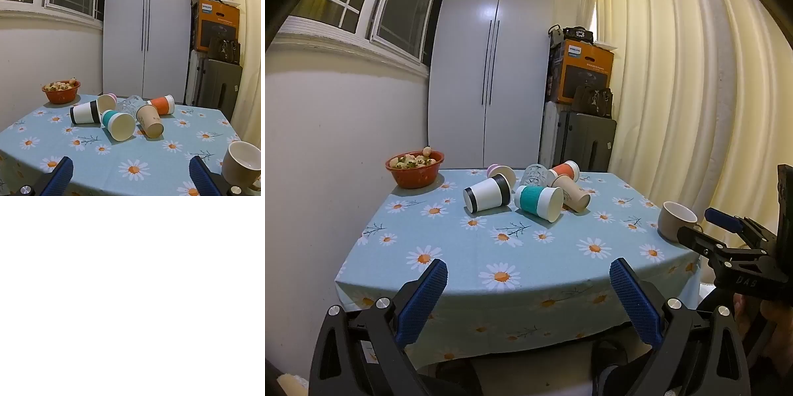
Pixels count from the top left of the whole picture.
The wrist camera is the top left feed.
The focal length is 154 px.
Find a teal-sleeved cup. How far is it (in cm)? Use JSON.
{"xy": [118, 124], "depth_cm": 38.6}
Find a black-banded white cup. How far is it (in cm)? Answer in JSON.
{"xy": [85, 113], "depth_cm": 45.6}
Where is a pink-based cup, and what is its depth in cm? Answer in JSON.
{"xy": [107, 101], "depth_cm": 53.2}
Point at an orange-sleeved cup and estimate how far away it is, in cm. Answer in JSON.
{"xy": [162, 104], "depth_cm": 52.6}
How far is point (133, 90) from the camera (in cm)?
183.1
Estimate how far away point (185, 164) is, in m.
0.323
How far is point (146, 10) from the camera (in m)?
1.406
